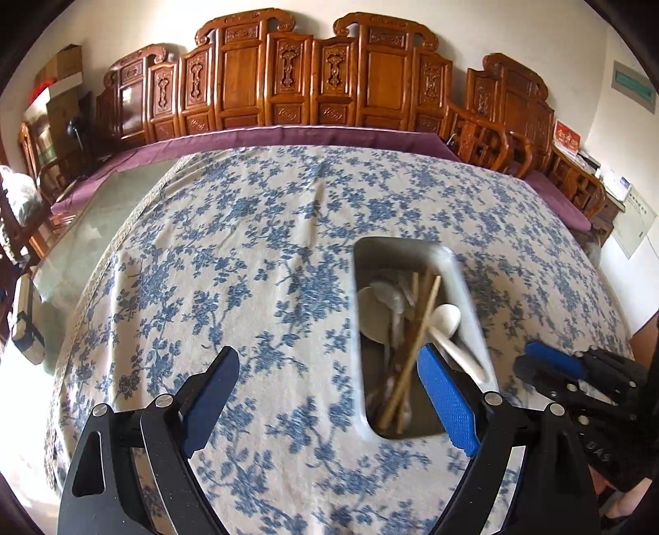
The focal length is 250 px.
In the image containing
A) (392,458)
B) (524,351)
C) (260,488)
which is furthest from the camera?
(524,351)

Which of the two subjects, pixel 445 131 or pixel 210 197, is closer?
pixel 210 197

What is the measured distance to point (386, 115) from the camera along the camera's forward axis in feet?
3.375

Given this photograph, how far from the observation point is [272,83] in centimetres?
92.0

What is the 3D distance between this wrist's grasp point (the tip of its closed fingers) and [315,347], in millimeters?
125

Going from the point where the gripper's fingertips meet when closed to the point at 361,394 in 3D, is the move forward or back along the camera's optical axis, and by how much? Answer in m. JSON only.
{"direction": "forward", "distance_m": 0.042}

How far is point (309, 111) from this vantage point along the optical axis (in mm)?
1021

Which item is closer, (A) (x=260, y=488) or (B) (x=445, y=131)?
(A) (x=260, y=488)

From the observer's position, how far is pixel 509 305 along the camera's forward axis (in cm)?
29.4

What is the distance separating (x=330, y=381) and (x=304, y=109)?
3.985 ft

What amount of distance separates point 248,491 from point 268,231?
1.074 ft

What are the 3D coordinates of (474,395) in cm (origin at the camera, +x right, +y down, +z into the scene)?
(5.2, 4.2, 7.3)

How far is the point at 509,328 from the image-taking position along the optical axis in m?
0.270

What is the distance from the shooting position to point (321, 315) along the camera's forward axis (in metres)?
0.275

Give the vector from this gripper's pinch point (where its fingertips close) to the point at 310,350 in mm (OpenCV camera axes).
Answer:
(-18, 36, 117)

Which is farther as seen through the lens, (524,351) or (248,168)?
(248,168)

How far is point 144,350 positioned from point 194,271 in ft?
0.410

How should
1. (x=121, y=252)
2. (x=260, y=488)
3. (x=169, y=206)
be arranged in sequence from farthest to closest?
1. (x=169, y=206)
2. (x=121, y=252)
3. (x=260, y=488)

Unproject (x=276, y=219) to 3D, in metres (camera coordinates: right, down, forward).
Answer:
(-0.081, -0.093, 0.376)

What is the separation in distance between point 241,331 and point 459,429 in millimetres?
234

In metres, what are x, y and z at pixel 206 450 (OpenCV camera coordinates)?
(-0.111, 0.155, 0.172)

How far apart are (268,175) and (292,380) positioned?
0.400 metres

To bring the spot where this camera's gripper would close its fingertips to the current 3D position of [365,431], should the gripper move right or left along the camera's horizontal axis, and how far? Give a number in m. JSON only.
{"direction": "right", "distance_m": 0.033}

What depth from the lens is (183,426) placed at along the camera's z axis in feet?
0.203

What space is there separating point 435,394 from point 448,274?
21.4cm

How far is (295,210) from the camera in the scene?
395 millimetres

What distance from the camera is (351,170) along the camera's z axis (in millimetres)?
494
